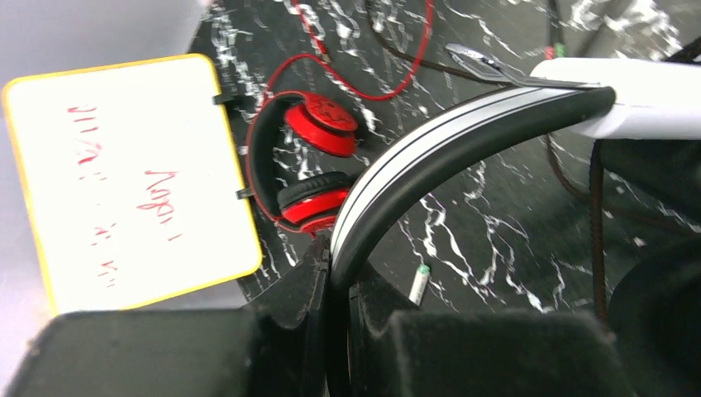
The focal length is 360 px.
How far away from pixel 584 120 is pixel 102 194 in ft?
1.87

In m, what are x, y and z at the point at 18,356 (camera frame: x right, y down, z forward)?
(-0.391, 0.186, 0.424)

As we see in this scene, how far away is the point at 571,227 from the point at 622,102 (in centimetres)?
26.3

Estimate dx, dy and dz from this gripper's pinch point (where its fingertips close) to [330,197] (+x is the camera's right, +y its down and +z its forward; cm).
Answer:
(-1.3, -2.3, 23.6)

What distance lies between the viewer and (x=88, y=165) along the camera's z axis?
49.4 cm

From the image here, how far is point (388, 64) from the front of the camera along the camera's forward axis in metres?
0.39

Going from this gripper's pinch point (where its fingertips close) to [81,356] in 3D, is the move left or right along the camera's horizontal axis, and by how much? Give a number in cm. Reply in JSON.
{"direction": "left", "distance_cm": 2.0}

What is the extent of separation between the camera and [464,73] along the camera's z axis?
0.34m

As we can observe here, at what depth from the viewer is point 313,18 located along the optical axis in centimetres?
44.8

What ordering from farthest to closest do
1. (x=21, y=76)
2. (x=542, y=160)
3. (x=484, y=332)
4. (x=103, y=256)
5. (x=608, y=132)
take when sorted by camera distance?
(x=21, y=76)
(x=103, y=256)
(x=542, y=160)
(x=608, y=132)
(x=484, y=332)

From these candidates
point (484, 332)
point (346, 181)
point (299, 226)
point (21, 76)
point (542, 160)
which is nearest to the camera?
point (484, 332)

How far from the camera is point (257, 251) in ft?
1.76

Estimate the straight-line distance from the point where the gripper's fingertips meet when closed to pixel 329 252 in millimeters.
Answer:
31

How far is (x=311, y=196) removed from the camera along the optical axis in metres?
0.38

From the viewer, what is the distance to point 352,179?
44.2 cm

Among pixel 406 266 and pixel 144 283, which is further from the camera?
pixel 144 283

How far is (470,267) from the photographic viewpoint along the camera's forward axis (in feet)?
1.20

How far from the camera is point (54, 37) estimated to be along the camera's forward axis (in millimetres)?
522

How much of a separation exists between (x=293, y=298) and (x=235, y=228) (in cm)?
47.5

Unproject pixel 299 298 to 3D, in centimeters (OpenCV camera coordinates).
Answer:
(-1.0, 2.2, 8.2)

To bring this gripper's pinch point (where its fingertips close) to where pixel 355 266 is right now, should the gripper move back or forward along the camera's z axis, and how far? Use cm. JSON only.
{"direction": "back", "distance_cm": 5.2}

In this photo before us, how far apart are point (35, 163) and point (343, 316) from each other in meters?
0.57

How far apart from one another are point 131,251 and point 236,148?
0.692 ft

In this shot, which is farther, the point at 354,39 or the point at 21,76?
the point at 21,76

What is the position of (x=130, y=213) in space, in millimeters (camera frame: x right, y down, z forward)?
(-301, 17, 500)

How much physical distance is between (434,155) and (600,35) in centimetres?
28.4

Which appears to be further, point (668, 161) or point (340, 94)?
point (340, 94)
